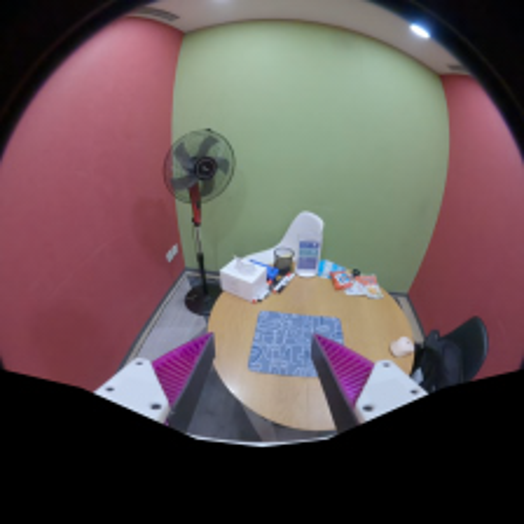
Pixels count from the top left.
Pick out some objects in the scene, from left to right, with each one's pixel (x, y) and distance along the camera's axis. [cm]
black pedestal fan: [200, 164]; 97.5 cm
white tissue box: [246, 281]; 73.3 cm
blue patterned placemat: [281, 345]; 60.6 cm
dark glass jar: [281, 256]; 89.1 cm
white chair: [305, 223]; 135.8 cm
blue snack packet: [326, 267]; 98.6 cm
orange snack packet: [340, 279]; 86.7 cm
orange snack packet: [368, 279]; 89.0 cm
crumpled white tissue: [403, 347]; 53.2 cm

